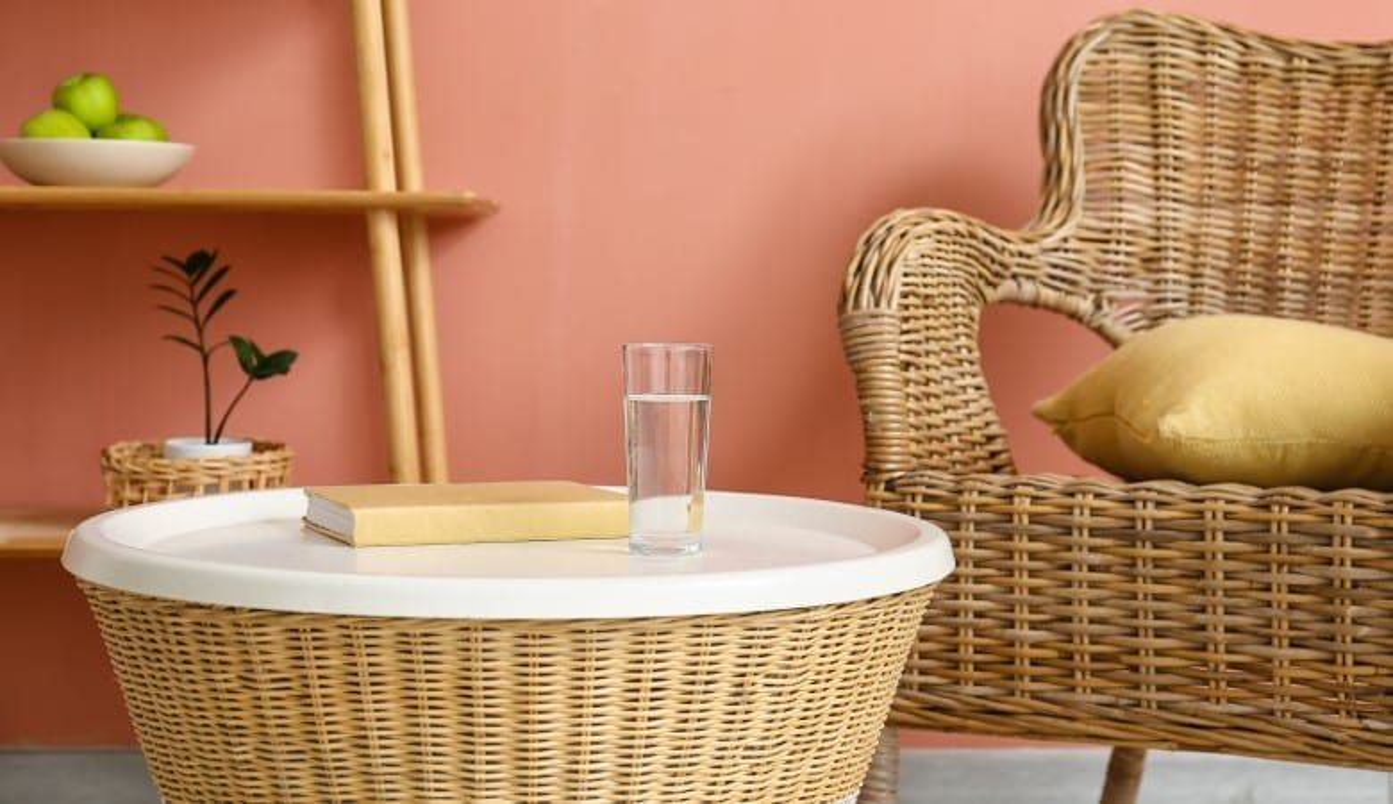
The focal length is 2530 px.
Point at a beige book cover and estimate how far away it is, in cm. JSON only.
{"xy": [467, 513], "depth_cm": 178.1}
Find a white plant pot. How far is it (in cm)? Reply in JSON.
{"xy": [206, 447], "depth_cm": 251.9}
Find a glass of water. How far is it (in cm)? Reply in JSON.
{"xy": [667, 443], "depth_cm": 173.9}
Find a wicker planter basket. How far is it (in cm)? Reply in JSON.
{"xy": [188, 472], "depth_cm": 247.6}
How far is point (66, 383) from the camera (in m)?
2.790
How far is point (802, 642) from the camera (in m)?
1.651
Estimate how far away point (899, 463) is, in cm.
214.0
